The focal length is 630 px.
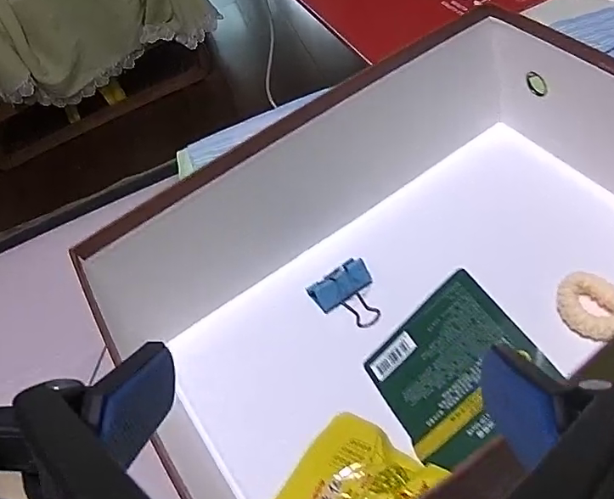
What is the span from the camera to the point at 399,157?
46.6 cm

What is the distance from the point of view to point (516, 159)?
1.562ft

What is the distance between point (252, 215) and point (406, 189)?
0.131 m

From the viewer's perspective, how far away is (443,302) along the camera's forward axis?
37.6 cm

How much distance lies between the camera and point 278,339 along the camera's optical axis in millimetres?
429

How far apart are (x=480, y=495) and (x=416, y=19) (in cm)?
71.4

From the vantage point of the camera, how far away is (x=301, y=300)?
1.460 feet

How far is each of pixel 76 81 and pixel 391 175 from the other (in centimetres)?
176.0

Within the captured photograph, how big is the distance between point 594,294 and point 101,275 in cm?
31.1

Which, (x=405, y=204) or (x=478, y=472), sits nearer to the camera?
(x=478, y=472)

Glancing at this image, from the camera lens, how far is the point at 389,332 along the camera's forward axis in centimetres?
41.0

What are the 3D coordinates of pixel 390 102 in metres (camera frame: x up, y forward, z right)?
(0.102, 0.430, 0.058)

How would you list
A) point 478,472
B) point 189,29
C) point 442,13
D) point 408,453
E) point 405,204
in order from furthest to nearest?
point 189,29
point 442,13
point 405,204
point 408,453
point 478,472

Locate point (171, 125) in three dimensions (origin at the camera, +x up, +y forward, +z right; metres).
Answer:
(0.405, 2.028, -0.449)

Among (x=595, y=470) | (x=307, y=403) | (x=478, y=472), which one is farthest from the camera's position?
(x=307, y=403)

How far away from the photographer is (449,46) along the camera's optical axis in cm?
42.8

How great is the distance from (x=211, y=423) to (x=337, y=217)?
0.175m

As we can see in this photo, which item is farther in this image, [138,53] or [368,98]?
[138,53]

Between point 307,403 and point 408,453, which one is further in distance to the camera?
point 307,403

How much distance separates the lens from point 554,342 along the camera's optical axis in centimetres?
36.8

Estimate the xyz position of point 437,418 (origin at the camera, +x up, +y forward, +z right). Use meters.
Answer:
(-0.098, 0.349, 0.074)

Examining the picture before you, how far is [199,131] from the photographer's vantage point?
1954mm
